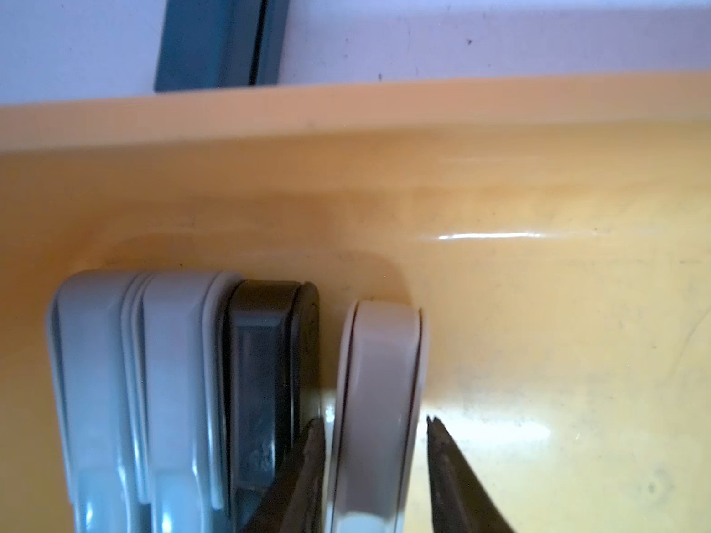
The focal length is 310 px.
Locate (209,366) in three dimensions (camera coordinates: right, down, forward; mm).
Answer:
(-47, 30, 101)

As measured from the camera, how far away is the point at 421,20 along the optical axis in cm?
11.2

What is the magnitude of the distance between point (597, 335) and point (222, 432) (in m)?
0.14

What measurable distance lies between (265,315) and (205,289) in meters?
0.02

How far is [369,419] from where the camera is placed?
0.268 ft

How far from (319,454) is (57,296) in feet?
0.32

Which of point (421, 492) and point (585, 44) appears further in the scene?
point (421, 492)

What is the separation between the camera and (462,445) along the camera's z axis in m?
0.13

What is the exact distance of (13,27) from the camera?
126mm

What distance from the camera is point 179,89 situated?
9.0 centimetres

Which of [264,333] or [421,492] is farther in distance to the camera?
[421,492]

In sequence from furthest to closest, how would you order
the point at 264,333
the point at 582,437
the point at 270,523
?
the point at 582,437 → the point at 264,333 → the point at 270,523

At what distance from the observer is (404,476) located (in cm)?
8.5

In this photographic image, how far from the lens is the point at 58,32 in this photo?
12.5 cm

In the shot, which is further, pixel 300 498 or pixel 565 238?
pixel 565 238

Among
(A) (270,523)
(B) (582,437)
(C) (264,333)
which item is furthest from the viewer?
(B) (582,437)

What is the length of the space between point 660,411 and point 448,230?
0.369ft

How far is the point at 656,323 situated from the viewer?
0.12 meters

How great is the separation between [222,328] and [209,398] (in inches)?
0.84

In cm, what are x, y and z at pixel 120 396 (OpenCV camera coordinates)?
(-7.6, 4.0, 10.3)

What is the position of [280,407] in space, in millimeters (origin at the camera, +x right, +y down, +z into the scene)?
(-24, 43, 102)

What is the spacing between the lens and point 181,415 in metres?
0.10
